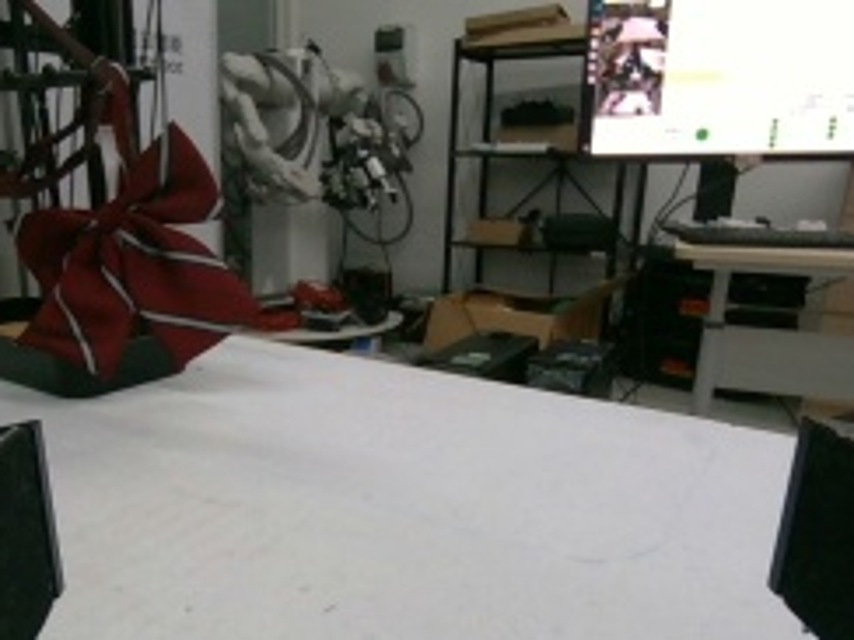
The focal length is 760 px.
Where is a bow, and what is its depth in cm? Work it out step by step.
Pixel: (127, 274)
Edges: (87, 211), (184, 365)
Span in the image = √((184 − 87)² + (365 − 211)²) = 182 px
True span ≈ 10.7 cm
Depth = focal length × true span / span in the image = 760 × 10.7 / 182 = 44.7 cm
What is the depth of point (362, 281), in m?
3.405
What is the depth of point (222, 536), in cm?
29.4
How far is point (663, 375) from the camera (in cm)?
280.9
